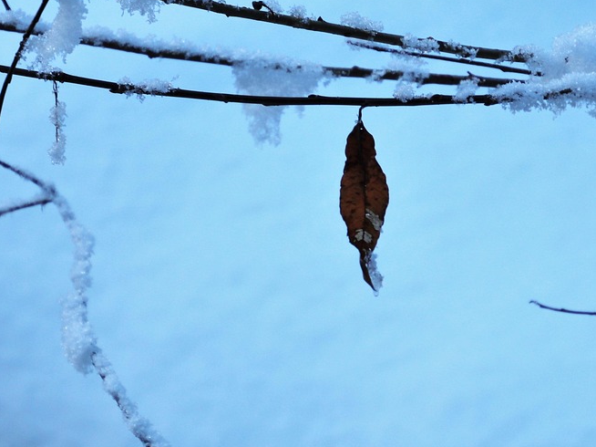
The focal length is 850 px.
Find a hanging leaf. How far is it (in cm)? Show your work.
Location: (364, 199)
Endpoints: (359, 121), (373, 289)
Apparent span = √((373 − 359)² + (289 − 121)²) = 169 px
Actual span ≈ 6.1 cm
Depth = focal length × actual span / apparent span = 850 × 6.1 / 169 = 30.7 cm
